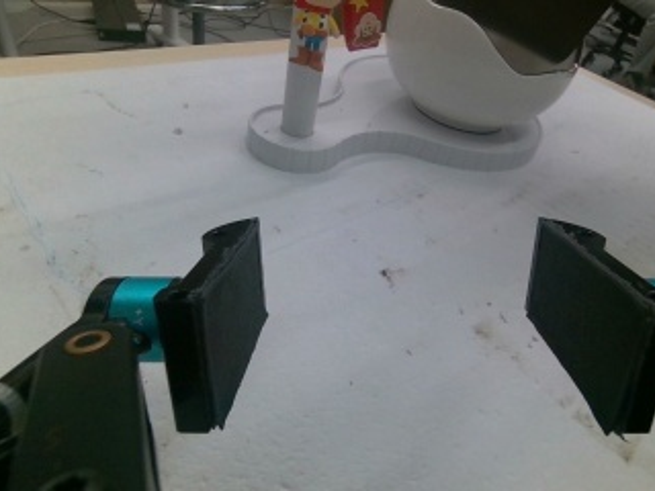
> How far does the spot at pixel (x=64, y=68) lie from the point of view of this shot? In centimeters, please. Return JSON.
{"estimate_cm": 30.8}
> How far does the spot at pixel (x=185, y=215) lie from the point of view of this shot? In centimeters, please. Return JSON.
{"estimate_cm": 22.1}
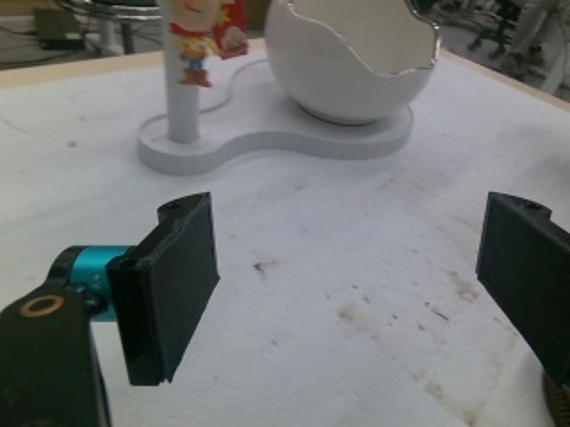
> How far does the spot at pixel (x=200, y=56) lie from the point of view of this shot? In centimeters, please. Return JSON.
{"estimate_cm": 22.5}
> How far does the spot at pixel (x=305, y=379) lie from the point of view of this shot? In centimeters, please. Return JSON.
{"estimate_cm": 16.3}
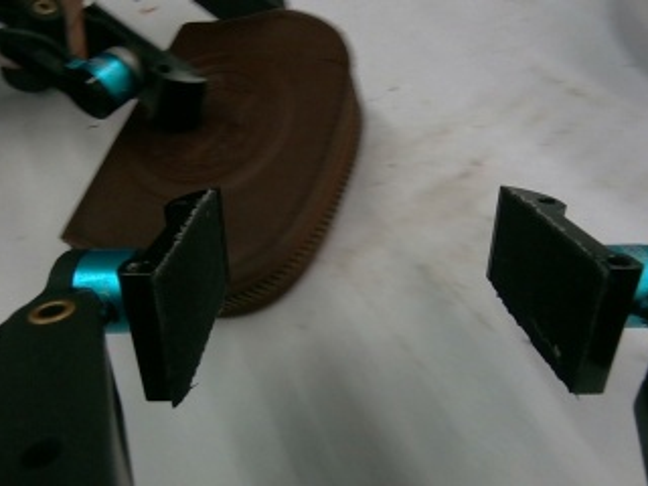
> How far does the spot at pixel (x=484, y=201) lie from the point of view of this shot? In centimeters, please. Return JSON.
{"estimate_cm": 15.1}
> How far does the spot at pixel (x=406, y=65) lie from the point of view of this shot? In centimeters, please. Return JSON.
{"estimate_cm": 19.8}
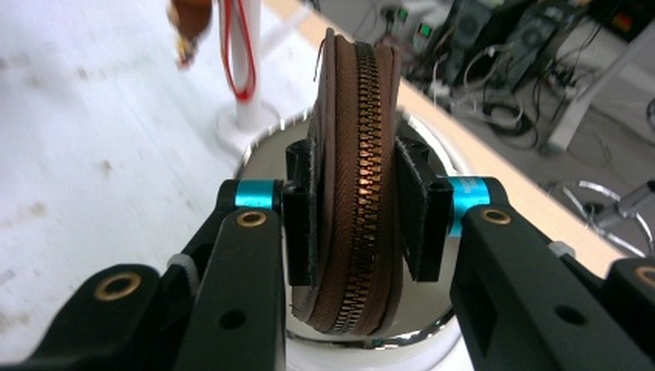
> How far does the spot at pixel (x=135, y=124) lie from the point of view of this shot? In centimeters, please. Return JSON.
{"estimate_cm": 28.9}
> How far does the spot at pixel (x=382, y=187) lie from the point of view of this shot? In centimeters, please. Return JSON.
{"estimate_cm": 9.7}
